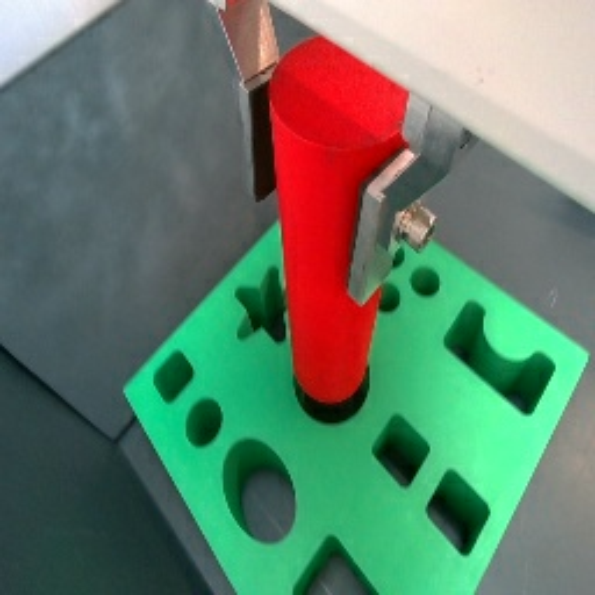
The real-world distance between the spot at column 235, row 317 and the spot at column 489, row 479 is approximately 189 millimetres.
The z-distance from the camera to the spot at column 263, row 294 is 306 millimetres.
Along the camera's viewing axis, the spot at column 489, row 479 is 210 millimetres out.
